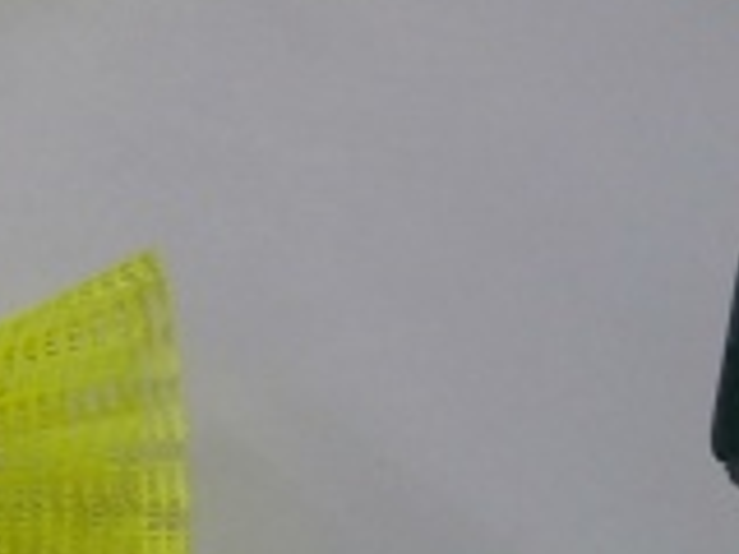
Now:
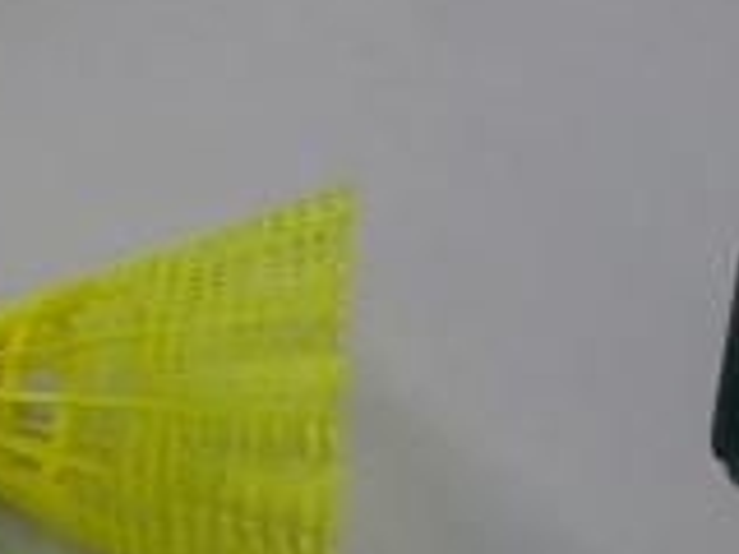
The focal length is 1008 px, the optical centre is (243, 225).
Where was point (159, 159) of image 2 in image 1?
[5, 241]
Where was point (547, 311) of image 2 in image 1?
[386, 345]
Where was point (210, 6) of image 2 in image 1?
[51, 89]
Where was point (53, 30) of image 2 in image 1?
out of view
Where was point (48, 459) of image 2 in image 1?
out of view
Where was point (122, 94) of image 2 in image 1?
out of view
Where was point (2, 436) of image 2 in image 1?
out of view
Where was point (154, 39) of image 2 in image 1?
out of view
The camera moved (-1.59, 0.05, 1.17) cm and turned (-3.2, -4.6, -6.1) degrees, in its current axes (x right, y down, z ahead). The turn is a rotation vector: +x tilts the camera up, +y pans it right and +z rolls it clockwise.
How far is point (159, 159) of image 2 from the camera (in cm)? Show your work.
Match in image 1: (5, 241)
Lens distortion: small
With the camera's turn undone = (5, 241) rotated by (3.2, 4.6, 6.1) degrees = (91, 164)
Parallax in x = 91 - 159 = -68 px
Pixels from centre = 91 - 243 = -152 px
Depth = (focal length * move right - pixels from centre * move ahead) / parallax = (1008 * (-1.59) - (-152) * 1.17) / (-68) = (-1602.72 - (-177.84)) / (-68) = -1424.88 / (-68) = 21.0 cm
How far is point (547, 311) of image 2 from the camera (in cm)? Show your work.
Match in image 1: (386, 345)
Lens distortion: small
With the camera's turn undone = (386, 345) rotated by (3.2, 4.6, 6.1) degrees = (458, 309)
Parallax in x = 458 - 547 = -89 px
Pixels from centre = 458 - 243 = 215 px
Depth = (focal length * move right - pixels from centre * move ahead) / parallax = (1008 * (-1.59) - 215 * 1.17) / (-89) = (-1602.72 - 251.55) / (-89) = -1854.27 / (-89) = 20.8 cm
